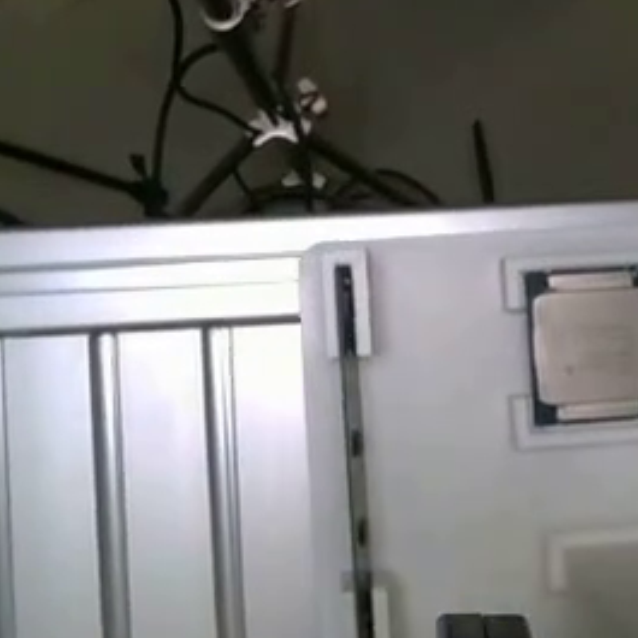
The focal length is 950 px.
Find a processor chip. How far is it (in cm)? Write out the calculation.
Pixel: (595, 350)
Endpoints: (589, 270), (600, 419)
Apparent span = √((600 − 589)² + (419 − 270)²) = 149 px
Physical span ≈ 5.1 cm
Depth = focal length × physical span / apparent span = 950 × 5.1 / 149 = 32.5 cm
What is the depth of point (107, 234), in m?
0.335
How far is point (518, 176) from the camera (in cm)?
119.1
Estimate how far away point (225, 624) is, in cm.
33.2
